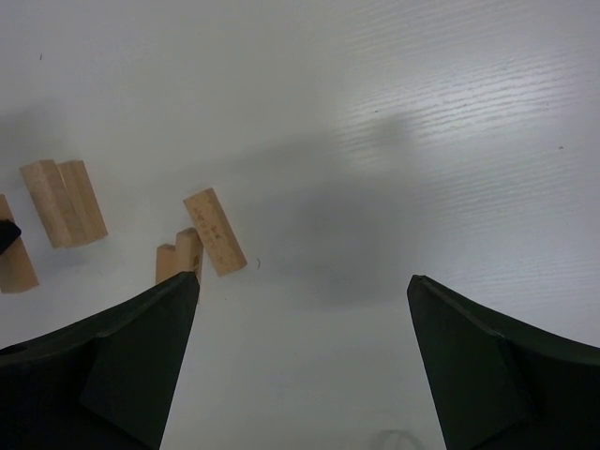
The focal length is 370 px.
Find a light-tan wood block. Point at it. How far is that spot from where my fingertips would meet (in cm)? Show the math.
Where the fingertips would meet: at (299, 283), depth ~ 14.9 cm
Light-tan wood block: at (57, 213), depth ~ 31.5 cm
Ahead = object depth - fingertip depth = 31.5 - 14.9 = 16.6 cm
Right of the fingertips ~ -21.2 cm
Down from the fingertips ~ -3.6 cm
Distance = sqrt(ahead**2 + right**2 + down**2) = sqrt(16.6**2 + (-21.2)**2 + (-3.6)**2) = 27.2 cm
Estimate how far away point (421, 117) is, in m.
0.27
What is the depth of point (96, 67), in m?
0.32
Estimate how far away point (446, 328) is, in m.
0.11
